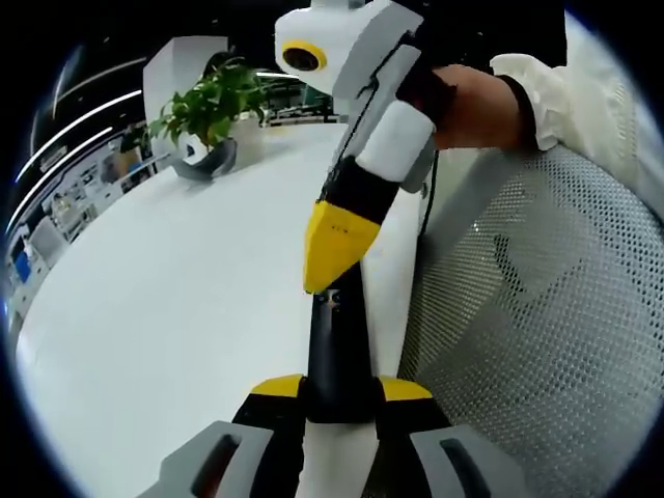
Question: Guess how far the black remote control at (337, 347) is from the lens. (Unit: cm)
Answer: 12.0 cm.

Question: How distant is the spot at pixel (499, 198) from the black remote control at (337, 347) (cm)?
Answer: 16.1 cm.

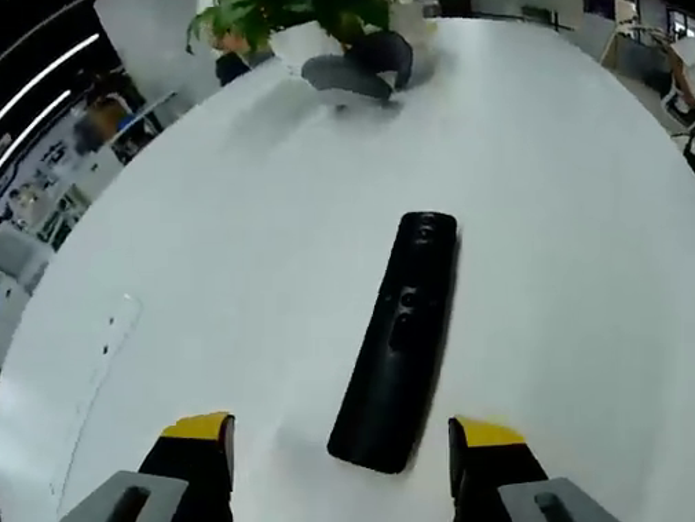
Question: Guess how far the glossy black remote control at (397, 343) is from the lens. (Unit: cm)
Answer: 14.3 cm.

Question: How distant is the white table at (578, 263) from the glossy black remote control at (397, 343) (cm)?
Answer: 13.6 cm.

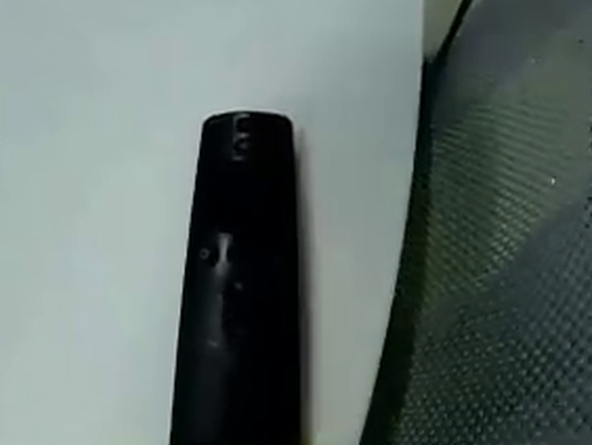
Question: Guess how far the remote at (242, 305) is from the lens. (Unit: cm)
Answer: 12.1 cm.

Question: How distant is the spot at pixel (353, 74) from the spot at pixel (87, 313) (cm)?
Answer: 17.2 cm.

